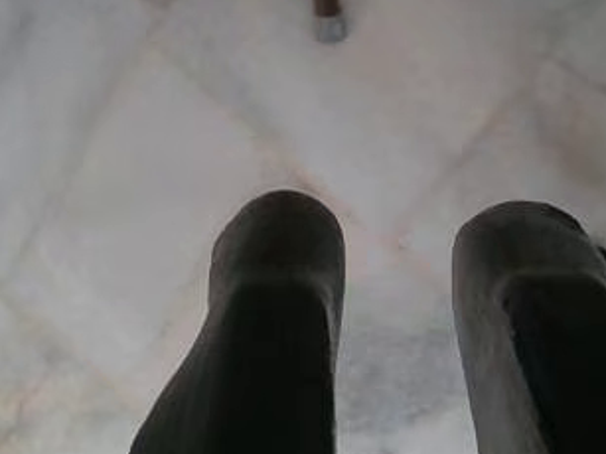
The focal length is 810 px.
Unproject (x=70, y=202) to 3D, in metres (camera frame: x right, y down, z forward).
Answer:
(-0.187, -0.020, 0.658)

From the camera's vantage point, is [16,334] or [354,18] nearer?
[354,18]

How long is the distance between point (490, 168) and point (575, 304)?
1.778ft

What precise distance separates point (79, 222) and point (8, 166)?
7.6 centimetres

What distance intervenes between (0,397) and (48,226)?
0.148m

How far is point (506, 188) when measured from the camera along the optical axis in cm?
59.6

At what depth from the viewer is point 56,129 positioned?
65.6cm

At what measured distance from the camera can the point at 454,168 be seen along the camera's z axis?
0.602 m

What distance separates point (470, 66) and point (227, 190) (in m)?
0.210

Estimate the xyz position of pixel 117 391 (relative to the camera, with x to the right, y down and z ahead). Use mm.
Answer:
(-148, 132, 658)

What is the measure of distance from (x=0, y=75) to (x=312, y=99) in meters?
0.258

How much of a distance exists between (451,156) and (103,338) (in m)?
0.312

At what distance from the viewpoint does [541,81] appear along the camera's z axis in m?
0.587

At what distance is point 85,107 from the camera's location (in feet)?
2.136

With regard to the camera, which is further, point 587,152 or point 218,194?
point 218,194

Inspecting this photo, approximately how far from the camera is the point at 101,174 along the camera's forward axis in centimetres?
65.2

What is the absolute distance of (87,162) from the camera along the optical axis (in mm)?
653

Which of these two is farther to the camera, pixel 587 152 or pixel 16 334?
pixel 16 334

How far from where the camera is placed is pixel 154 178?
0.644 metres

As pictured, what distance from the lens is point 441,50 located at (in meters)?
0.599

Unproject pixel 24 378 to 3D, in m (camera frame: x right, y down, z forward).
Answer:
(-0.226, 0.123, 0.671)
